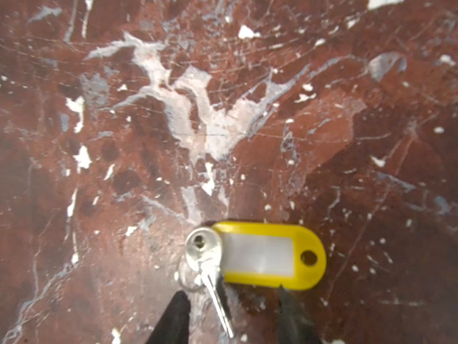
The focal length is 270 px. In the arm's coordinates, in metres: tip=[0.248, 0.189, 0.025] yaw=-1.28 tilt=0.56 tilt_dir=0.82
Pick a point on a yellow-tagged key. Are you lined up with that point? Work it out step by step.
Yellow-tagged key: at (269, 254)
Spot straight below the gripper: (238, 284)
Gap right in the picture: about 0.013 m
Gap up in the picture: about 0.012 m
Picture right, in the arm's axes = (cos(yaw), sin(yaw)) = (cos(-1.28), sin(-1.28)) = (0.287, -0.958)
Picture up, in the arm's axes = (-sin(yaw), cos(yaw)) = (0.958, 0.287)
Move = gap right * picture right + gap up * picture up = 0.013 * (0.287, -0.958) + 0.012 * (0.958, 0.287) = (0.015, -0.009) m
Goal = tip + move = (0.248, 0.189) + (0.015, -0.009) = (0.263, 0.180) m
Distance to move = sqrt(0.015^2 + (-0.009)^2) = 0.017 m
Lined up (within 0.02 m)? 0.017 < 0.02, so yes
